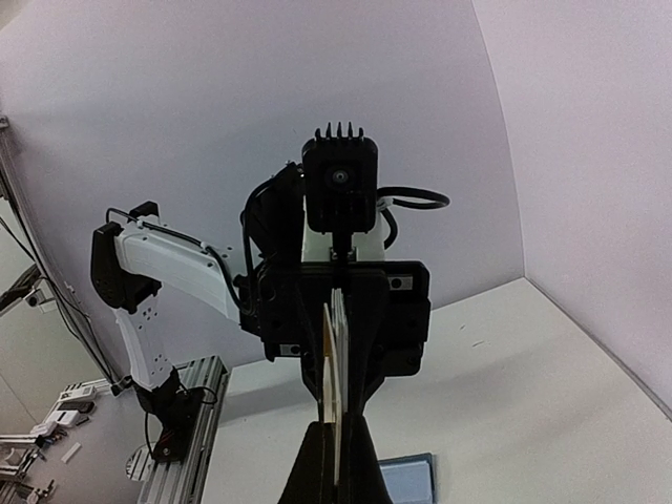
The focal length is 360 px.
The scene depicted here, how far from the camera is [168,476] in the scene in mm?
513

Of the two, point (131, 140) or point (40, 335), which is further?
point (40, 335)

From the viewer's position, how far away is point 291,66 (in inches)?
23.36

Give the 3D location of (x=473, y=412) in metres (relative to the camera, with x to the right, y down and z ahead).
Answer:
(0.220, 0.242, 0.483)

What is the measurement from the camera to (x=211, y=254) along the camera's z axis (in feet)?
1.17

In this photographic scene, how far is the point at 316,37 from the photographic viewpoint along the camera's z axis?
57.6cm

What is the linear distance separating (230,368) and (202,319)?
0.14 metres

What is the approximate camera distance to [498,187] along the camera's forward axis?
0.71 meters

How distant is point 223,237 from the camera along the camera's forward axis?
70.2 centimetres

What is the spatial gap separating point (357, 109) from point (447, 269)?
390 mm

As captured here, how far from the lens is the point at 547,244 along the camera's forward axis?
2.097 feet

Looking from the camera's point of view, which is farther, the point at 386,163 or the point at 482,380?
the point at 386,163

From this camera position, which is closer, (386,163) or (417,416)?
(417,416)

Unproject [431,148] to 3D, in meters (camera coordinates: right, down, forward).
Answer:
(0.200, -0.204, 0.669)

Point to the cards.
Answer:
(334, 357)

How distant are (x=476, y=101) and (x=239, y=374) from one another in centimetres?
77.2

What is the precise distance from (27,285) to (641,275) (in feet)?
3.84

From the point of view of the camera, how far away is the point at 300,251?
27.5 cm
